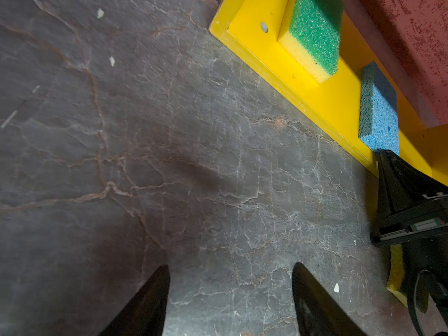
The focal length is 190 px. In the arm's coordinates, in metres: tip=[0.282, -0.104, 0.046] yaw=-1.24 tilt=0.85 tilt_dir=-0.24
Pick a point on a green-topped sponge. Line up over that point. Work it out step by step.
Green-topped sponge: at (316, 35)
Going straight down, the gripper lands at: (199, 260)
Error right in the picture: about 0.103 m
Error up in the picture: about 0.188 m
Picture right, in the arm's axes = (cos(yaw), sin(yaw)) = (cos(-1.24), sin(-1.24)) = (0.325, -0.946)
Picture up, in the arm's axes = (-sin(yaw), cos(yaw)) = (0.946, 0.325)
Move = error right * picture right + error up * picture up = 0.103 * (0.325, -0.946) + 0.188 * (0.946, 0.325) = (0.211, -0.036) m
New position = tip + move = (0.282, -0.104) + (0.211, -0.036) = (0.493, -0.140) m
Distance to move = sqrt(0.211^2 + (-0.036)^2) = 0.214 m
Lined up already (within 0.02 m)? 0.214 >= 0.02, so no
